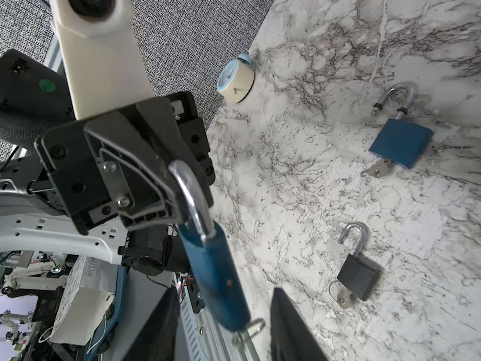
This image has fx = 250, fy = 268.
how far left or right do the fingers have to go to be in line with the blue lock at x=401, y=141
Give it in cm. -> The left/right displacement of the blue lock at x=401, y=141 relative to the tool tip is 17.9 centimetres to the right.
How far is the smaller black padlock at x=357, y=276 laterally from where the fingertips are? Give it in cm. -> The left/right gap between the gripper fingers and the smaller black padlock at x=357, y=276 measures 13.1 centimetres to the right.
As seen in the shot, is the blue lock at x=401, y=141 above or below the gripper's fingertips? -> In the shot, the blue lock at x=401, y=141 is above the gripper's fingertips.
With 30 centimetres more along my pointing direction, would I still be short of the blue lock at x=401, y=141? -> No
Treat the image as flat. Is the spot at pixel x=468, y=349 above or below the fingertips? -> In the image, the spot at pixel x=468, y=349 is below the fingertips.
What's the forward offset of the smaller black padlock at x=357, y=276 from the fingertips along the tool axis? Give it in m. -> Looking down the gripper's axis, the fingertips are behind the smaller black padlock at x=357, y=276 by 0.104 metres.
